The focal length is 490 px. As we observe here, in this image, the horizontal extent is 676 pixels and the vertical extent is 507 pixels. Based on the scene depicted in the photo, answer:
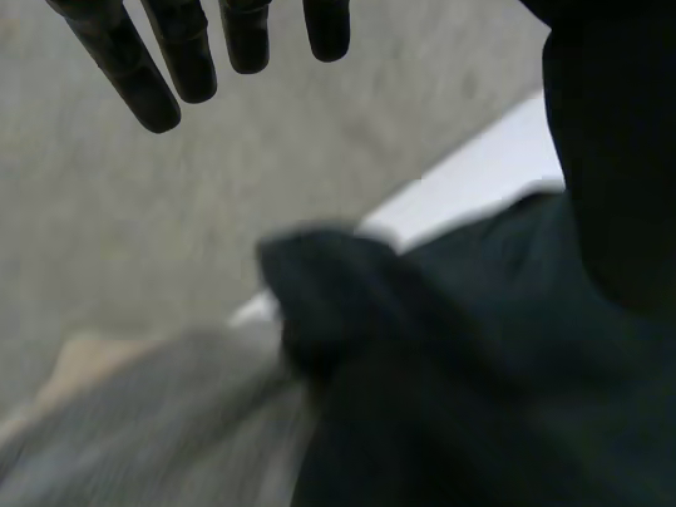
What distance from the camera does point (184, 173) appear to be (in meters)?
0.600

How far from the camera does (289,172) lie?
2.098 feet

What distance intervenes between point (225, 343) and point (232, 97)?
0.362 metres

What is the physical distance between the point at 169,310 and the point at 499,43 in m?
0.586

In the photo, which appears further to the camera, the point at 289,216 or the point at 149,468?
the point at 289,216

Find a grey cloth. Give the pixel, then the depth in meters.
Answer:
[129, 453], 0.271 meters

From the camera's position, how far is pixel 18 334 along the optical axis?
0.581m

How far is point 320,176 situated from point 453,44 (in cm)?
26.3

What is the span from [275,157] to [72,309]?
0.308 m

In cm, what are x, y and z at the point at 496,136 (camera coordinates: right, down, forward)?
(21.5, -16.0, 66.3)

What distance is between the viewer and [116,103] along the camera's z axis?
0.558 m

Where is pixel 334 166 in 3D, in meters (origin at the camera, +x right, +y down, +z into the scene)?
(-0.005, -0.117, 0.656)

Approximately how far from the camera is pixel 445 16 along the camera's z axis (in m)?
0.661

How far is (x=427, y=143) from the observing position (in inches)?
27.23

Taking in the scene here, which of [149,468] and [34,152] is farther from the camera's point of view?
[34,152]

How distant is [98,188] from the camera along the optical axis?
57.3 cm

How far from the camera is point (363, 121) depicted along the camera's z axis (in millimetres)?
656

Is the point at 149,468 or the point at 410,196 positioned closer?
the point at 149,468
